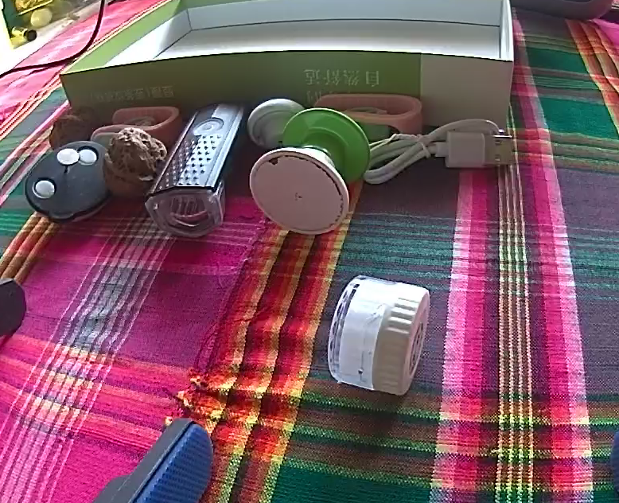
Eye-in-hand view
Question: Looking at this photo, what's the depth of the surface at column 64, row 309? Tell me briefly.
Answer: The distance between the lens and the surface at column 64, row 309 is 6.4 inches.

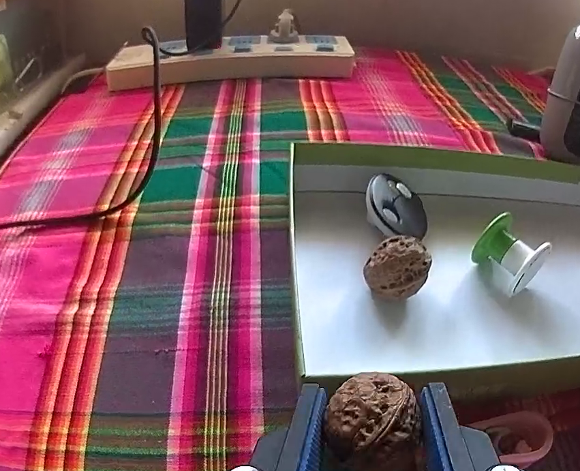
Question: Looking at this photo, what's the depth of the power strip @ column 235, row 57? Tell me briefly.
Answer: The distance between the lens and the power strip @ column 235, row 57 is 15.2 inches.

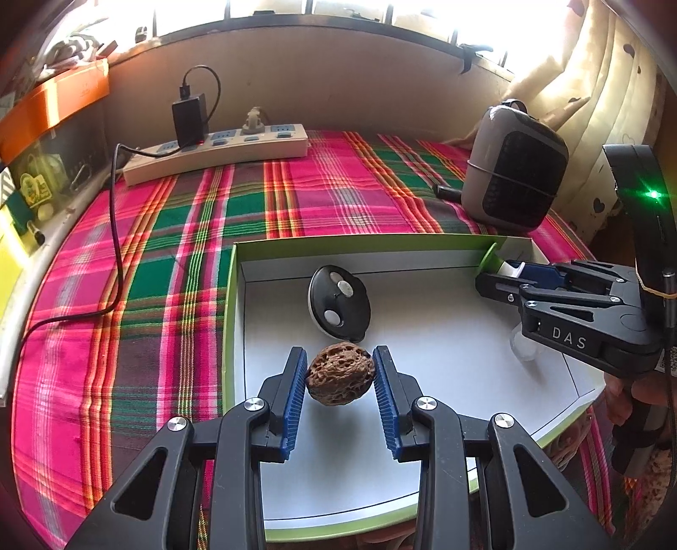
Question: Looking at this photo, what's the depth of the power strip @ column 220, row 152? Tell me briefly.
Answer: The distance between the lens and the power strip @ column 220, row 152 is 10.3 inches.

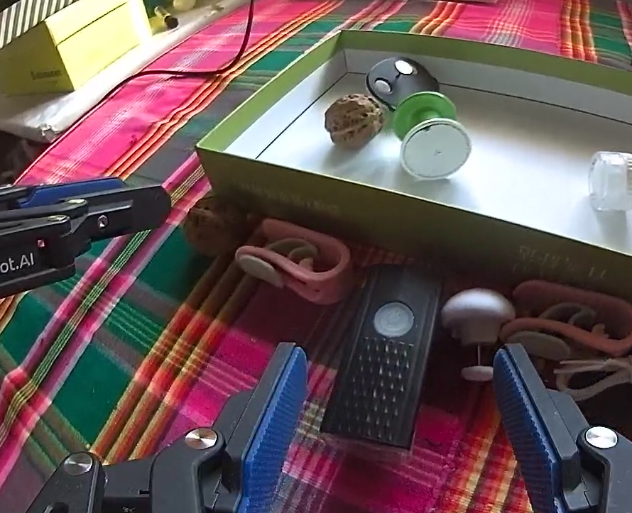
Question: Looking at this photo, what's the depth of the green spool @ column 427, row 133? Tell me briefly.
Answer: The distance between the lens and the green spool @ column 427, row 133 is 7.2 inches.

